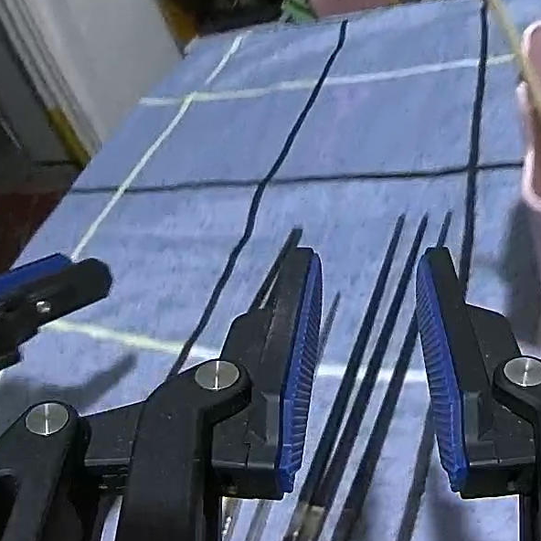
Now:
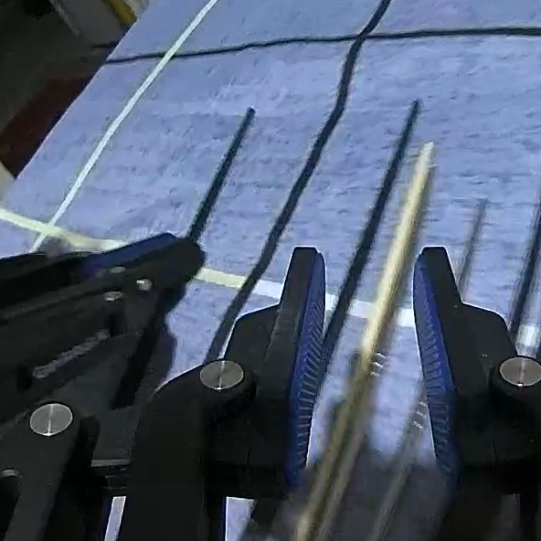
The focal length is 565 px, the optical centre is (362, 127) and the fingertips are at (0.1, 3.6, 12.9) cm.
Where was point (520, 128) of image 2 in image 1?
[367, 244]
